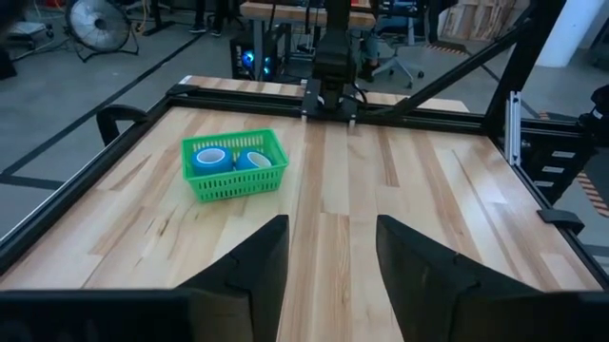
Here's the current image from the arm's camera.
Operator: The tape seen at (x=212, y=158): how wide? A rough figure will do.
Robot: 2 inches.
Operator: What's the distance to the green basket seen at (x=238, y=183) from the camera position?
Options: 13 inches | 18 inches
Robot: 18 inches
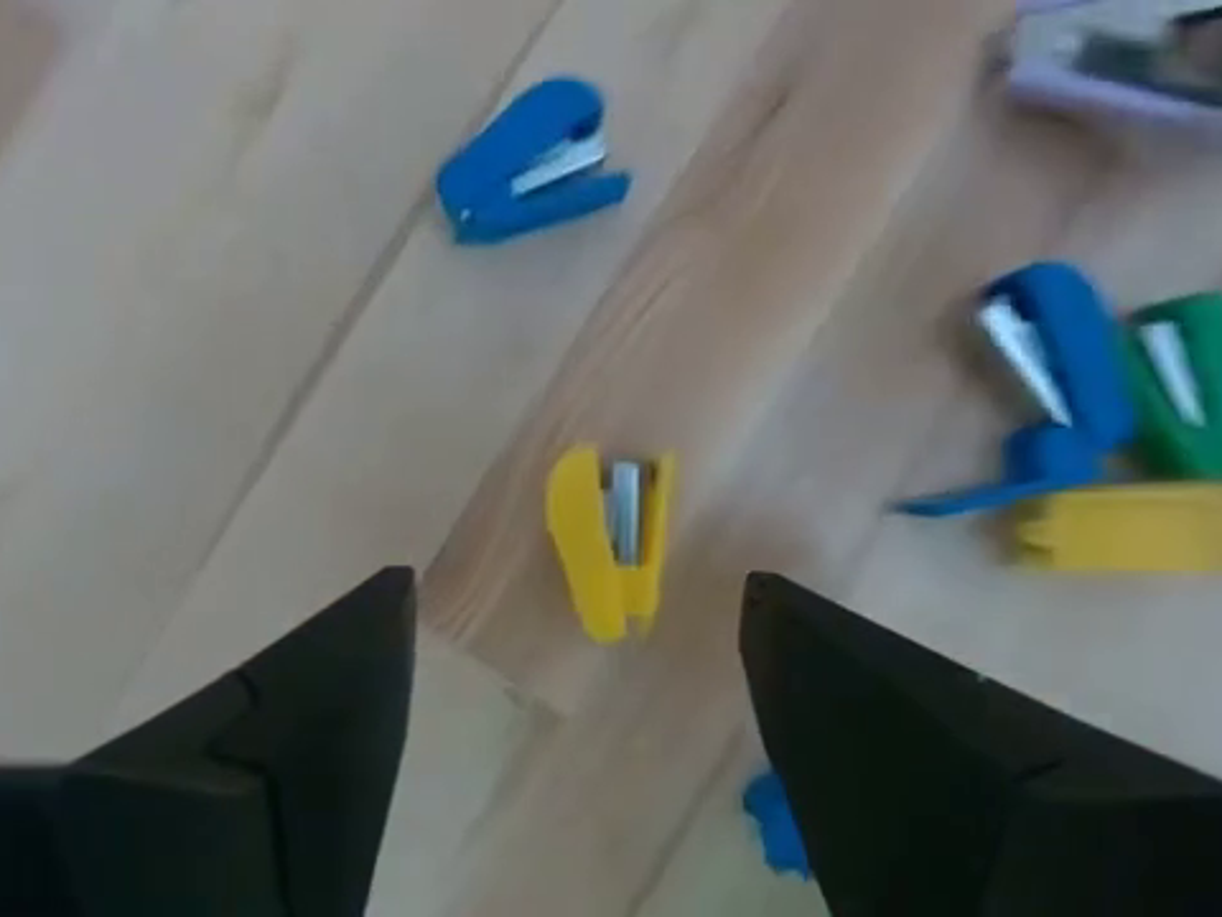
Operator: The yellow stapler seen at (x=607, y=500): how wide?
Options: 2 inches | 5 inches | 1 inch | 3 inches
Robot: 1 inch
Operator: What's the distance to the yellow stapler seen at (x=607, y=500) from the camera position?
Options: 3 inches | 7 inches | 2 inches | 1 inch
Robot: 7 inches
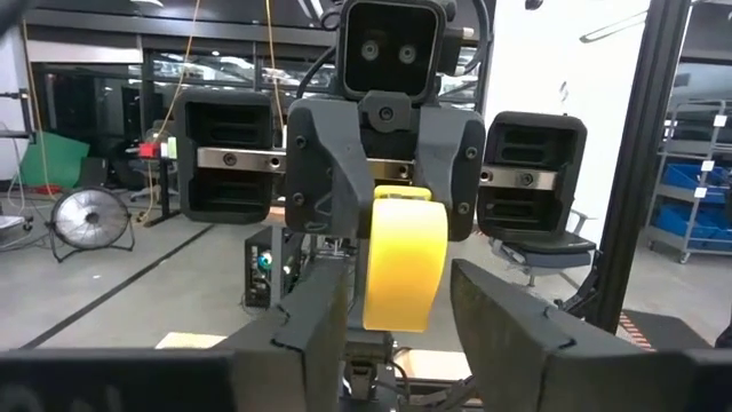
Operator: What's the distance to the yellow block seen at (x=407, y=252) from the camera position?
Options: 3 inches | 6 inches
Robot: 3 inches
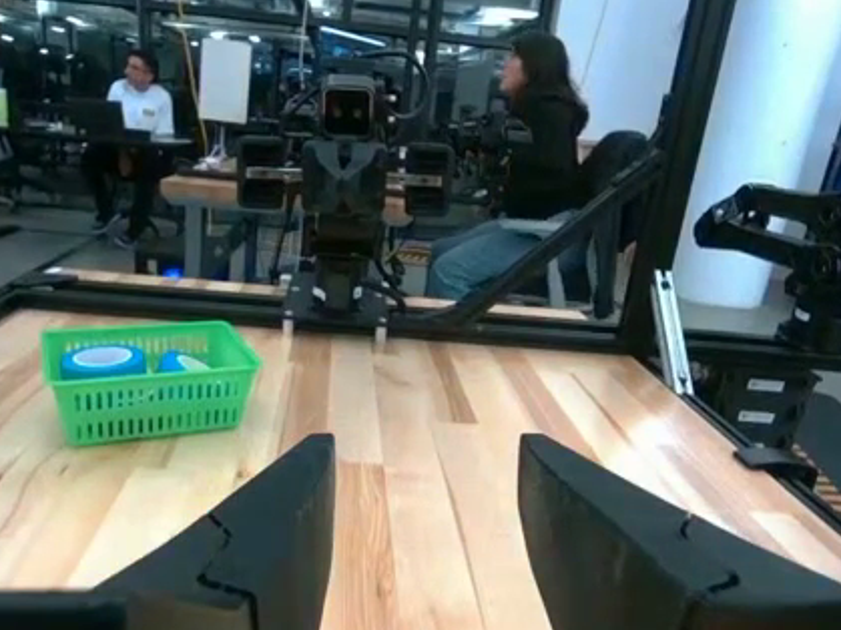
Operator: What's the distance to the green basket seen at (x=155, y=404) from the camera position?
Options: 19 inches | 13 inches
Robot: 19 inches
